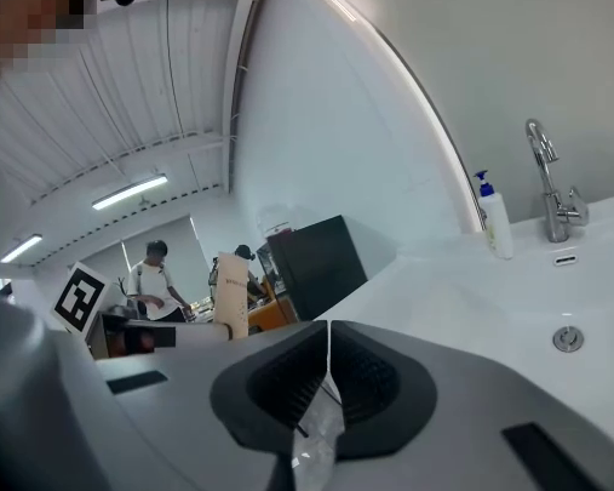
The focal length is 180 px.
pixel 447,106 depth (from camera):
16.0 inches
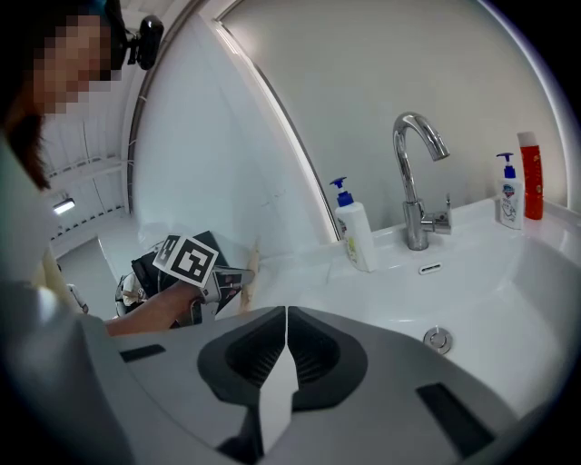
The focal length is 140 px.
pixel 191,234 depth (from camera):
31.0 inches
